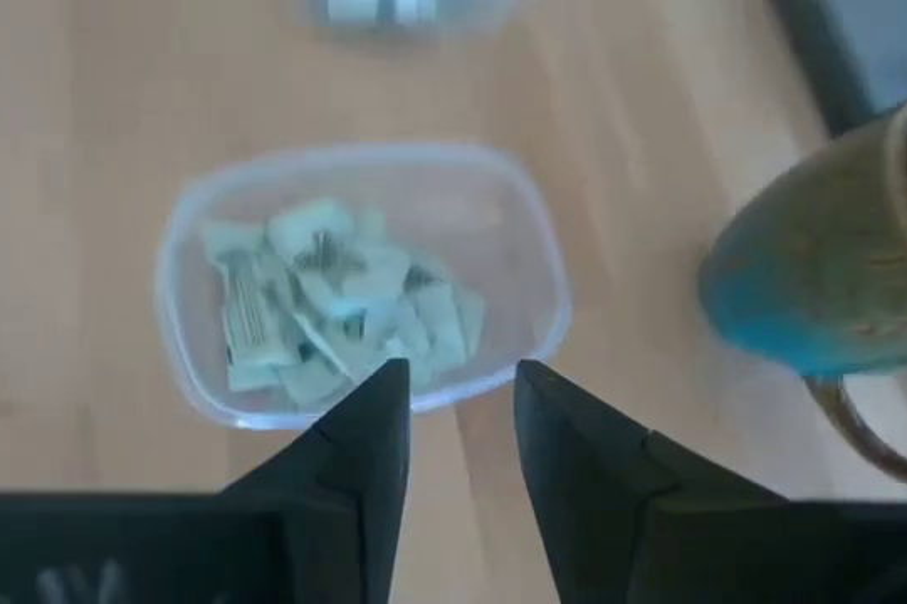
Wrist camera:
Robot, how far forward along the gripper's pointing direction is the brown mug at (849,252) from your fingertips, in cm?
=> 9.1 cm
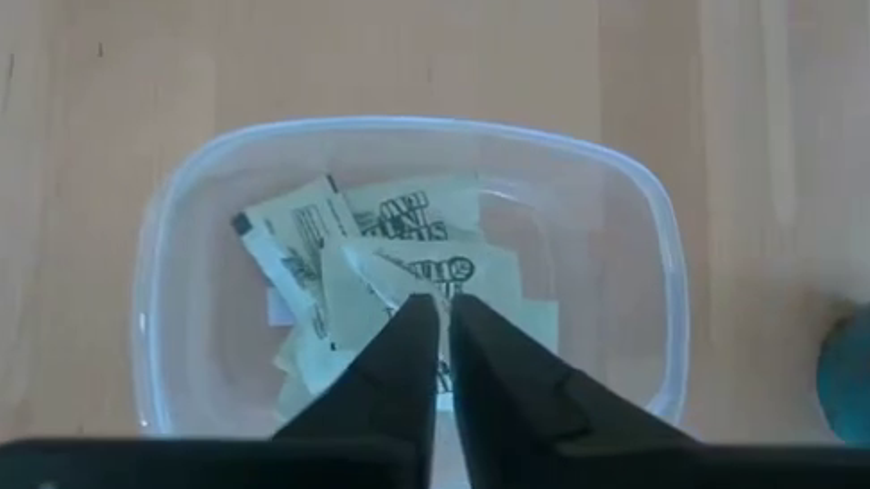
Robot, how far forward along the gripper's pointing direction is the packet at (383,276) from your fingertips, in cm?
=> 5.4 cm
